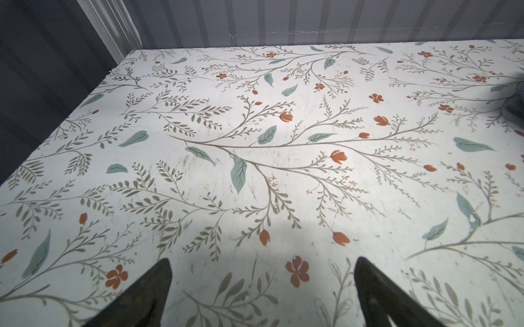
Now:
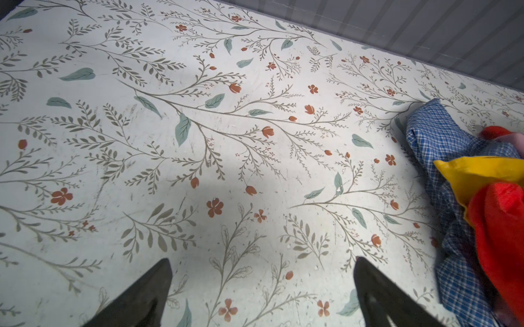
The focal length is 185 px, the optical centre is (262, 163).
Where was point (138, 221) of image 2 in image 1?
[203, 303]
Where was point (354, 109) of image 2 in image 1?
[440, 107]
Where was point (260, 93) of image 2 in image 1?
[316, 116]
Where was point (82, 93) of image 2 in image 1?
[137, 155]
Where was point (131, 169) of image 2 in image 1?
[189, 230]
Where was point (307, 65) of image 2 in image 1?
[359, 76]
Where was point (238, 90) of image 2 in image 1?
[290, 118]
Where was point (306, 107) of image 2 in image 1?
[376, 119]
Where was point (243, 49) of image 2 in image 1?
[285, 78]
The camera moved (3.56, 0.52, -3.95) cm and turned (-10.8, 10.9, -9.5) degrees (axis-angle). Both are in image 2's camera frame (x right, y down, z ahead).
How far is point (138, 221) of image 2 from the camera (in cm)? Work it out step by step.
Same point in image 1: (203, 303)
Lens distortion: small, but non-square pixels can throw off triangulation
Estimated depth: about 16.1 cm
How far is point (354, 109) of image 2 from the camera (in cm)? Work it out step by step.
Same point in image 1: (440, 107)
Lens distortion: small
Without the rotation = (440, 107) rotated by (10.8, -10.9, 9.5) degrees = (398, 104)
Disparity in x = 398 - 354 = 44 px
Pixels from centre = 398 - 262 = 136 px
Depth = (focal length * move right - pixels from centre * move ahead) / disparity = (185 * 3.56 - 136 * (-3.95)) / 44 = (658.6 - (-537.2)) / 44 = 1195.8 / 44 = 27.2 cm
